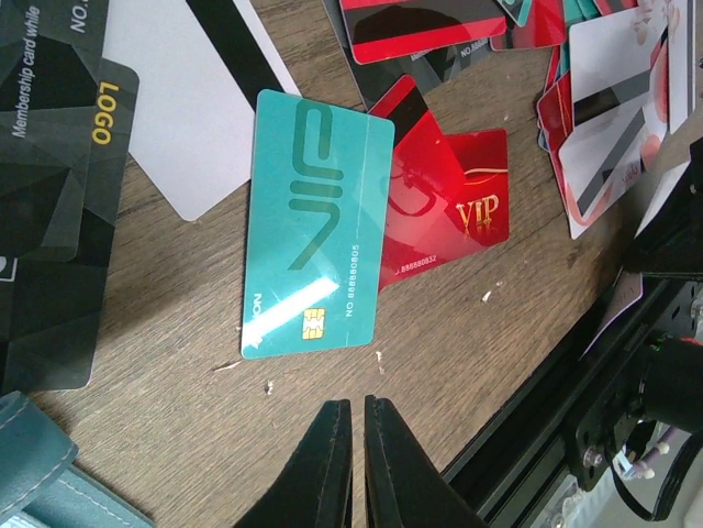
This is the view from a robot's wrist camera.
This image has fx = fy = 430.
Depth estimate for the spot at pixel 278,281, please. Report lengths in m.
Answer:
The spot at pixel 278,281 is at a depth of 0.144 metres.
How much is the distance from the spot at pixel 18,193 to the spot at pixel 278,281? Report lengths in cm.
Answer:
The distance separating the spot at pixel 18,193 and the spot at pixel 278,281 is roughly 7.3 centimetres.
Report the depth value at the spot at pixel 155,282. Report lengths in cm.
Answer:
The z-distance from the camera to the spot at pixel 155,282 is 12.2 centimetres.
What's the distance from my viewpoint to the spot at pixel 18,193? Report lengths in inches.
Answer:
The distance from the camera to the spot at pixel 18,193 is 4.0 inches.
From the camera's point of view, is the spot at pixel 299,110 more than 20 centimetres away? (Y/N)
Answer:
N
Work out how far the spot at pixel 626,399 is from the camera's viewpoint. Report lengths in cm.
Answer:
Looking through the camera, the spot at pixel 626,399 is about 30.9 centimetres away.
